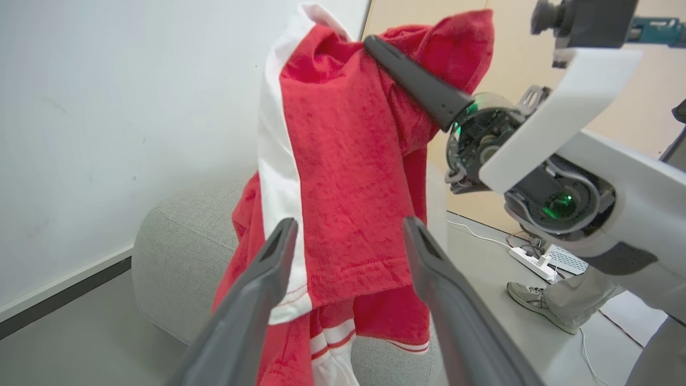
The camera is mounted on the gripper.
1. Depth reading at the power strip seen at (534, 262)?
A. 0.635 m
B. 1.268 m
B.
2. Next, the distance between the power strip seen at (534, 262) and the seat seen at (177, 236).
A. 2.769 m
B. 5.106 m
C. 9.414 m
D. 1.502 m
D.
3. In this photo, does the spot at pixel (268, 31) lie less than 1.3 m from the point the shot was taken from?
A. Yes
B. No
A.
4. Is the seat seen at (177, 236) or the spot at pixel (486, 259) the nearer one?
A. the spot at pixel (486, 259)
B. the seat seen at (177, 236)
B.
5. How far back is the spot at pixel (564, 349) relative to the spot at pixel (82, 192), as seen by the camera?
A. 0.604 m
B. 1.092 m
C. 0.335 m
C.
6. If I'm looking through this camera, how far away is the spot at pixel (257, 306)?
A. 0.073 m
B. 0.025 m
C. 0.051 m
D. 0.036 m
A.
